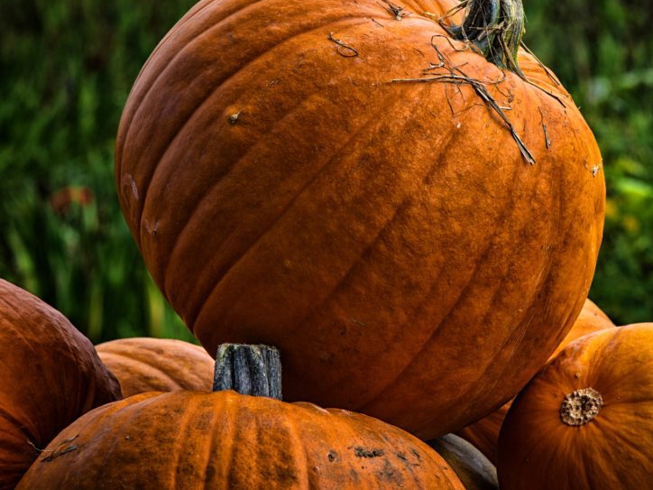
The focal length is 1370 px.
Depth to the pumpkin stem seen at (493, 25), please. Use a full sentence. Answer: The pumpkin stem seen at (493, 25) lies at roughly 0.987 m from the camera.
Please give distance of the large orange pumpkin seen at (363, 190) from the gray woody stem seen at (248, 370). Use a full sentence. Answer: The segment joining the large orange pumpkin seen at (363, 190) and the gray woody stem seen at (248, 370) has a length of 0.140 m.
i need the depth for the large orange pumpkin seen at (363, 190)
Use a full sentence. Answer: The large orange pumpkin seen at (363, 190) has a depth from the camera of 0.907 m.
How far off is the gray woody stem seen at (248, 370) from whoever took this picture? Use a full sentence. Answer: The distance between the camera and the gray woody stem seen at (248, 370) comes out to 0.901 m.
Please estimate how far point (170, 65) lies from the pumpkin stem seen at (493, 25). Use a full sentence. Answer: Point (170, 65) and the pumpkin stem seen at (493, 25) are 0.233 m apart.
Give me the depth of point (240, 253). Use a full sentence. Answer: The distance from the camera to point (240, 253) is 0.921 m.
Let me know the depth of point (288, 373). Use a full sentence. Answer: In this image, the depth of point (288, 373) is roughly 0.941 m.
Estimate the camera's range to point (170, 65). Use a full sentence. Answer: The range from the camera to point (170, 65) is 0.974 m.
